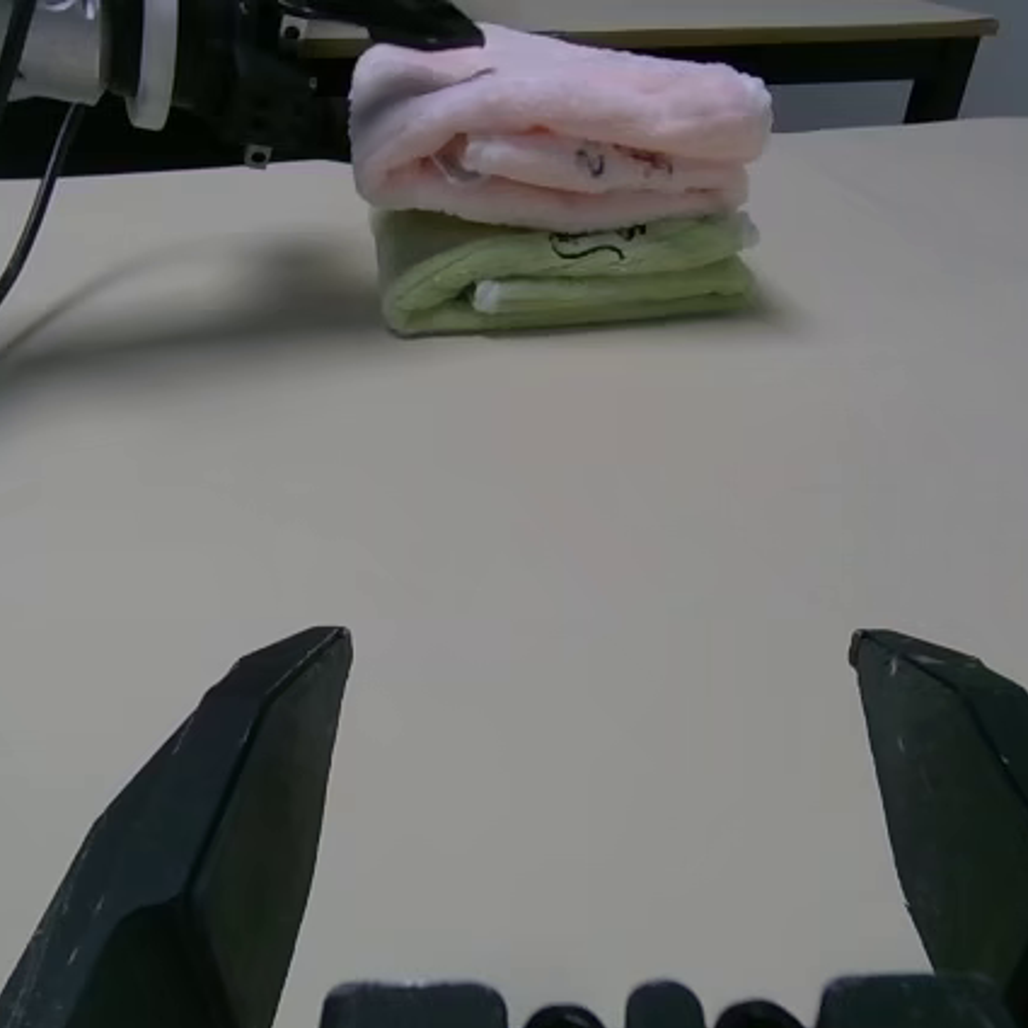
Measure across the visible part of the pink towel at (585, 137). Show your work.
Real span: about 17.3 cm
Edges: (352, 104), (745, 161)
Apparent span = sqrt((745 - 352)^2 + (161 - 104)^2) = 397 px
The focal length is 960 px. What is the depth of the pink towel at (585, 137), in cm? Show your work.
Depth = focal length * real span / apparent span = 960 * 17.3 / 397 = 41.8 cm
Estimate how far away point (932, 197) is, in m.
0.649
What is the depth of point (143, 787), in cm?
8.9
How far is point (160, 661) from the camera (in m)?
0.260
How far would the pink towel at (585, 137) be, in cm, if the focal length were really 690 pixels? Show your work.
Depth = focal length * real span / apparent span = 690 * 17.3 / 397 = 30.1 cm
